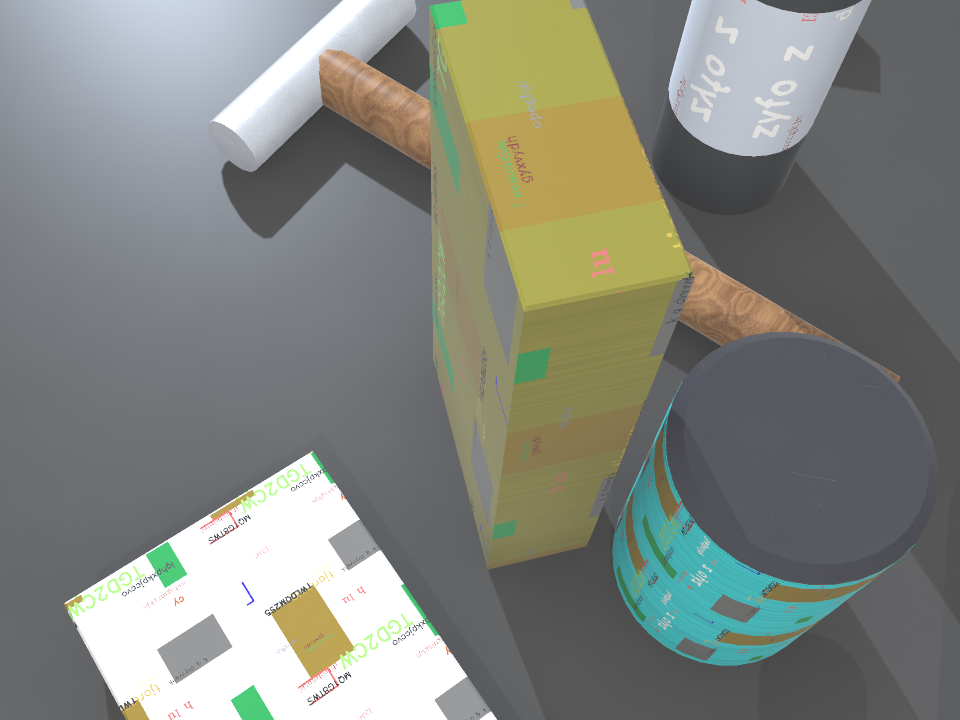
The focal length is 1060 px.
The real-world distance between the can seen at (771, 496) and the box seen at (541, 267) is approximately 10.3cm.
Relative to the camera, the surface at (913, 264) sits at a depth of 44.6cm.
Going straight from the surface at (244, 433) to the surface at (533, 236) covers 21.0cm.
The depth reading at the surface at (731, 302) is 40.5cm.
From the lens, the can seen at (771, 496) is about 27.9cm away.
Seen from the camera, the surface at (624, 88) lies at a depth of 48.5cm.
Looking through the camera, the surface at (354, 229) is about 44.5cm away.
